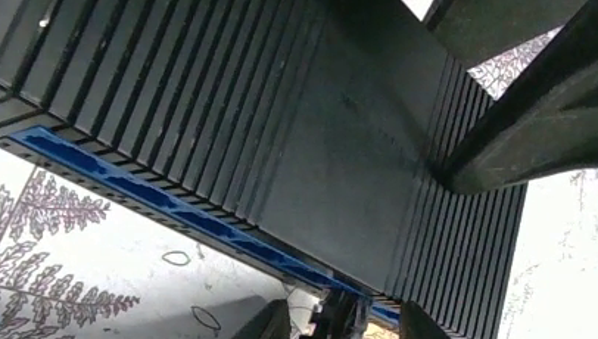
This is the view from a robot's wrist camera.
Point (100, 176) appears at a camera distance of 11.5cm.
Point (276, 131) appears at a camera distance of 12.1cm.
Point (125, 59) appears at a camera distance of 10.1cm.
Point (513, 159) appears at a camera distance of 14.7cm.
Point (578, 257) appears at a camera distance of 27.2cm.
Point (357, 285) appears at a camera distance of 13.7cm.
A straight line from point (357, 285) to point (592, 68) would be 6.5cm long.
In this image, the depth of point (592, 68) is roughly 11.8cm.
